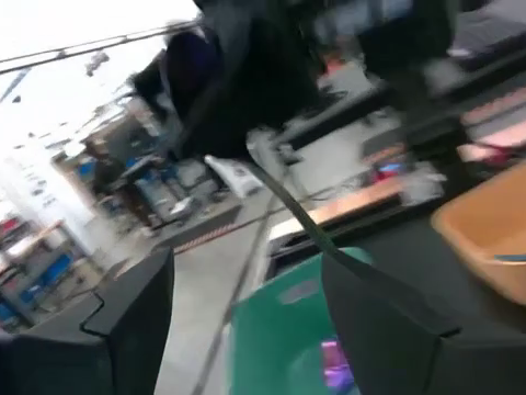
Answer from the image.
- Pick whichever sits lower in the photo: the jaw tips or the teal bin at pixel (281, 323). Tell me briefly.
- The teal bin at pixel (281, 323) is lower in the photo.
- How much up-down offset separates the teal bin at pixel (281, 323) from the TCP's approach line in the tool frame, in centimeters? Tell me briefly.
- 26.9 centimeters down in the wrist view.
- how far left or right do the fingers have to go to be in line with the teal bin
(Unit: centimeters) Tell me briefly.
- Best guess: 7.7 centimeters to the right.
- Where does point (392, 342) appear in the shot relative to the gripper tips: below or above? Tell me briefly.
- Point (392, 342) appears below the gripper tips in the shot.
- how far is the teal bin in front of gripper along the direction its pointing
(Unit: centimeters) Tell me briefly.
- Still 30.4 centimeters.
